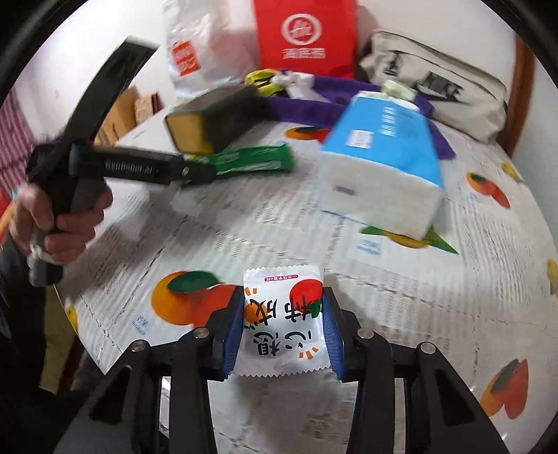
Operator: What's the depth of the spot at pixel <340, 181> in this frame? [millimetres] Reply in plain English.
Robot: In this image, the depth of the spot at pixel <340, 181> is roughly 140 millimetres.
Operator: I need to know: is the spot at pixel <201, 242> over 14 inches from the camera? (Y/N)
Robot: N
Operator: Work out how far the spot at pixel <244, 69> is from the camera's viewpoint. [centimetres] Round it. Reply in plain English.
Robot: In this image, the depth of the spot at pixel <244, 69> is roughly 41 centimetres.
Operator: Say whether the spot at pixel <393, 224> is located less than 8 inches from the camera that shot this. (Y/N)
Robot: Y
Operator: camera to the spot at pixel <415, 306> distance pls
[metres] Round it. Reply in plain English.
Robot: From the viewpoint of this photo, the spot at pixel <415, 306> is 0.11 metres away.
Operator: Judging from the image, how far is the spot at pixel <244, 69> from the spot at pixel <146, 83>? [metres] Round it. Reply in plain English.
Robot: The distance from the spot at pixel <244, 69> to the spot at pixel <146, 83> is 0.60 metres.
